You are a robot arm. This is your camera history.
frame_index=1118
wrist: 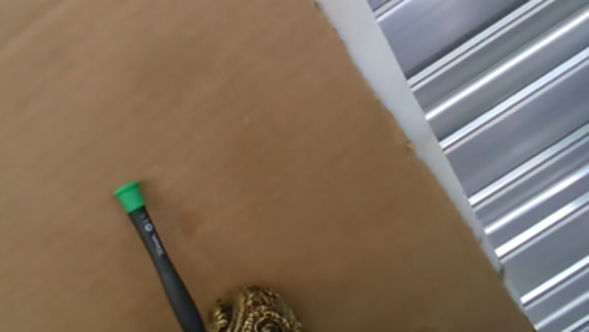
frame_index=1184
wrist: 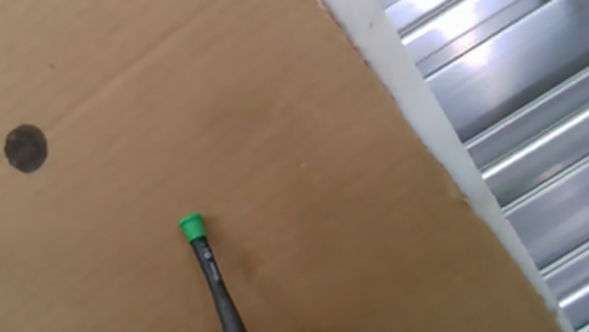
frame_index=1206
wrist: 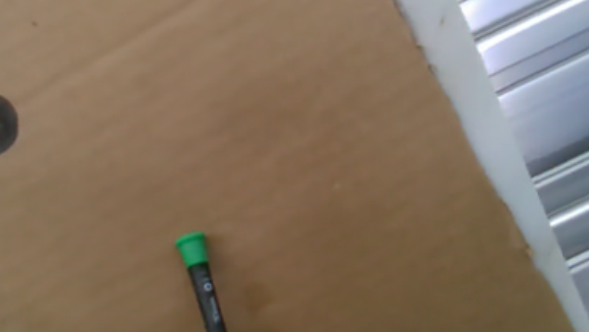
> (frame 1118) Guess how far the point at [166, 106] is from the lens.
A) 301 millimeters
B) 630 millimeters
A) 301 millimeters
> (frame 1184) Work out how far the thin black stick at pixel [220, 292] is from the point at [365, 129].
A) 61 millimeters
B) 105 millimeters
B) 105 millimeters
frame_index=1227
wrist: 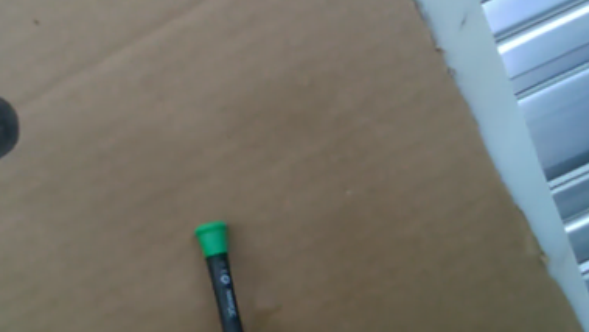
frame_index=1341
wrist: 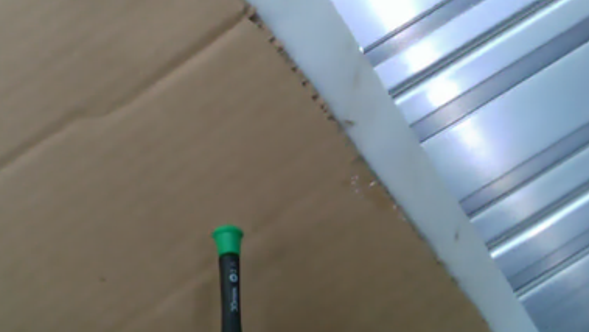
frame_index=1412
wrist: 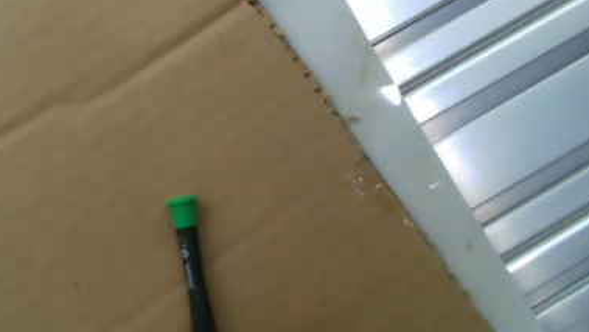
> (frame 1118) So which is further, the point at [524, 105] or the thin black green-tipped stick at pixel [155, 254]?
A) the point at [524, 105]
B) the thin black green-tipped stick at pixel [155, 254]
A) the point at [524, 105]
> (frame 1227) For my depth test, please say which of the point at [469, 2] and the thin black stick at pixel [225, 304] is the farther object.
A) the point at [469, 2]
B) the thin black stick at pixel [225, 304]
A) the point at [469, 2]
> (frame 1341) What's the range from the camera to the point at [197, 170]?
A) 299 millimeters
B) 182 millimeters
A) 299 millimeters
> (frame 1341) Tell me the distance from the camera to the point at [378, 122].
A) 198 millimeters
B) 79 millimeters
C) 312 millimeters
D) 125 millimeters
C) 312 millimeters
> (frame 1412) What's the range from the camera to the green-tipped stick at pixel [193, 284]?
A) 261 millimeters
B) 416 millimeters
A) 261 millimeters
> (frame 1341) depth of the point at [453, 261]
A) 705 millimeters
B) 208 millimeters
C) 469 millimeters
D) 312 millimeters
D) 312 millimeters
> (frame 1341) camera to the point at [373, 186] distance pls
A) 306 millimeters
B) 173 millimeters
A) 306 millimeters
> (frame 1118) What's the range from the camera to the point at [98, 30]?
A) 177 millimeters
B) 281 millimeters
B) 281 millimeters
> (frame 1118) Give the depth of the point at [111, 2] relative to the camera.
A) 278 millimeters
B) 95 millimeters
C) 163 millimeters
A) 278 millimeters
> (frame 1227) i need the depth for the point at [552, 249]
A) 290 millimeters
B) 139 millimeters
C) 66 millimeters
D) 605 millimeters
A) 290 millimeters
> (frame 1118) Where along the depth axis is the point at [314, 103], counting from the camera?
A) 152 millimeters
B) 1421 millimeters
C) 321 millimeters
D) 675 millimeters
C) 321 millimeters
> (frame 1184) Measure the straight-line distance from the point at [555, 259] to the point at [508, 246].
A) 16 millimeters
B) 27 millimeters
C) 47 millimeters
B) 27 millimeters
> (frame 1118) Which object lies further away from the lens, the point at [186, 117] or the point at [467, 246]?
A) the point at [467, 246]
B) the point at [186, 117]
A) the point at [467, 246]
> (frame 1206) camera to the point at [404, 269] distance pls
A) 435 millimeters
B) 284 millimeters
B) 284 millimeters
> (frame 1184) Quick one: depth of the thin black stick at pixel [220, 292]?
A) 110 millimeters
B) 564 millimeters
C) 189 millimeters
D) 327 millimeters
D) 327 millimeters
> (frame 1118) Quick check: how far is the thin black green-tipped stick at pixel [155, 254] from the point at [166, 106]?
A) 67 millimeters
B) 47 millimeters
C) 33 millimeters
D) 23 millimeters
A) 67 millimeters
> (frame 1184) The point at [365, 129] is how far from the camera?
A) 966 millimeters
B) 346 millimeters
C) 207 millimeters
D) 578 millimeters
B) 346 millimeters
